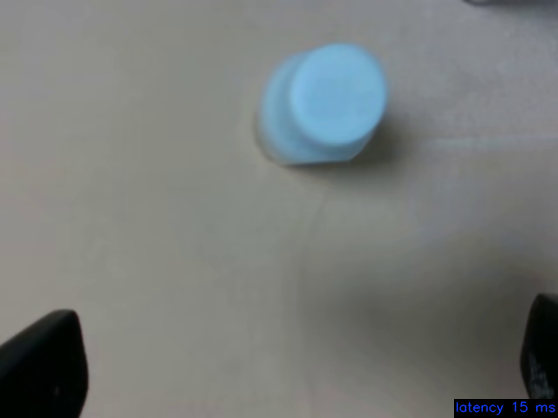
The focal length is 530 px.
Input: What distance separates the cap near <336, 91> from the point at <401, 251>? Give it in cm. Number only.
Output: 20.2
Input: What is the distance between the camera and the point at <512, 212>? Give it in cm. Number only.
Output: 36.8
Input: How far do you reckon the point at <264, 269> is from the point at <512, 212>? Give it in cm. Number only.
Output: 17.5
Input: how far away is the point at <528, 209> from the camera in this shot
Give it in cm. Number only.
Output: 36.8
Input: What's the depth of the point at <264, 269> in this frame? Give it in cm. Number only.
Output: 36.0
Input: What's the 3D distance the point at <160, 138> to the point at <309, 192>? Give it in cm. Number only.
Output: 10.5
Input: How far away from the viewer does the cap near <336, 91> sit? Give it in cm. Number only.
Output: 19.2
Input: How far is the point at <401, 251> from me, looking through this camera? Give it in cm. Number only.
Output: 37.0
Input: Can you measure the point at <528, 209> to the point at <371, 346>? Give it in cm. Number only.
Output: 14.4
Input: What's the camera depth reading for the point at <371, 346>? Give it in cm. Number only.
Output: 36.6
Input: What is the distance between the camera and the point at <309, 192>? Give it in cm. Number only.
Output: 36.1
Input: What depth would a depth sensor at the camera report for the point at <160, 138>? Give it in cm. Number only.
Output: 34.8
